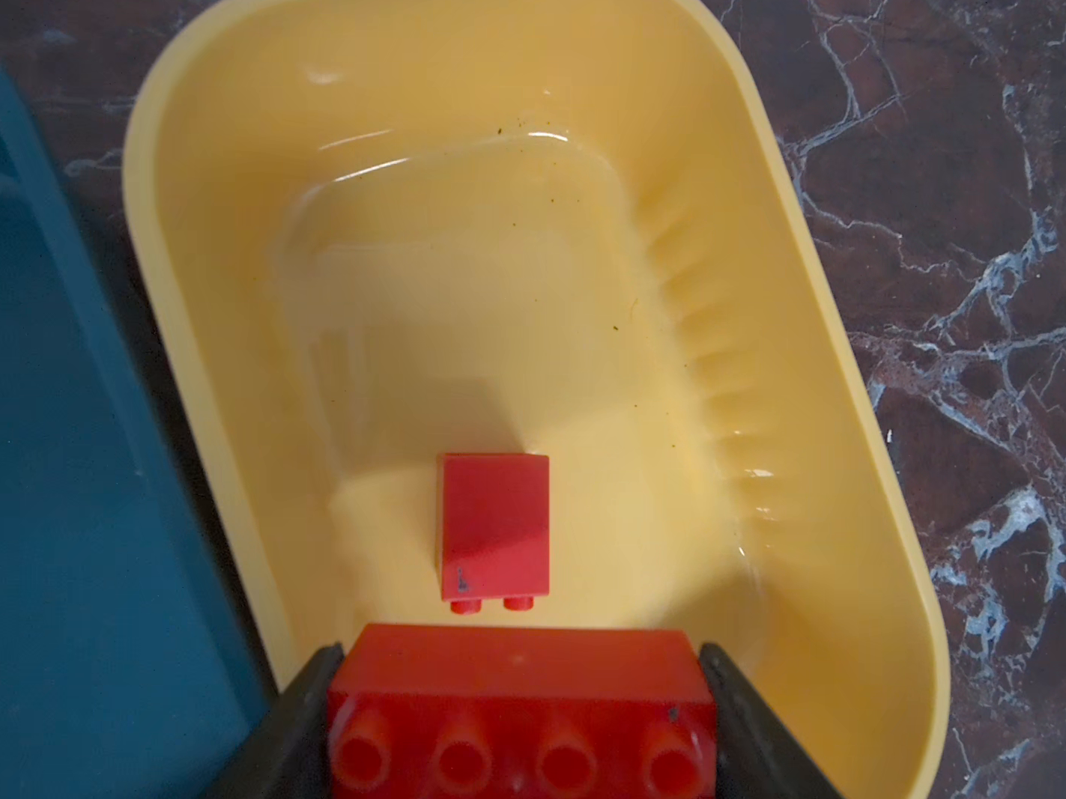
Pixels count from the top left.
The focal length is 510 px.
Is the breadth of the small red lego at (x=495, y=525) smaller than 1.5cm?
Nope

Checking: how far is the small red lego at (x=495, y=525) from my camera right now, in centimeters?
14.6cm

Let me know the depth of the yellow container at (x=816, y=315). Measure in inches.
5.7in

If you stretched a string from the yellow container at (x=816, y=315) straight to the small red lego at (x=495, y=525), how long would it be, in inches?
4.3in

